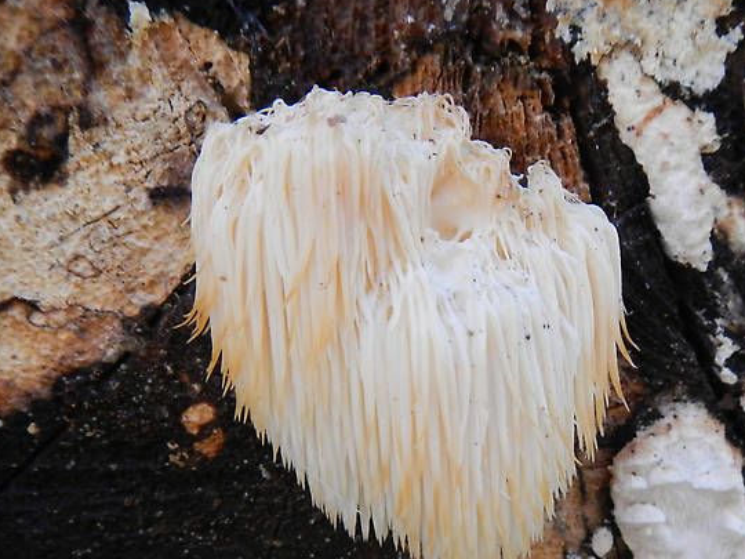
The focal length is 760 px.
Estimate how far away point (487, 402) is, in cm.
13.6
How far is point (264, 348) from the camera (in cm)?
13.8
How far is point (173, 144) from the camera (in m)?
0.150
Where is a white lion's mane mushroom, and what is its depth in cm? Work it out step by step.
Position in the image: (407, 316)
Endpoints: (258, 113), (548, 515)
Apparent size = sqrt((548 - 258)^2 + (515 - 113)^2) = 496 px
Physical size: about 8.8 cm
Depth = focal length * physical size / apparent size = 760 * 8.8 / 496 = 13.5 cm
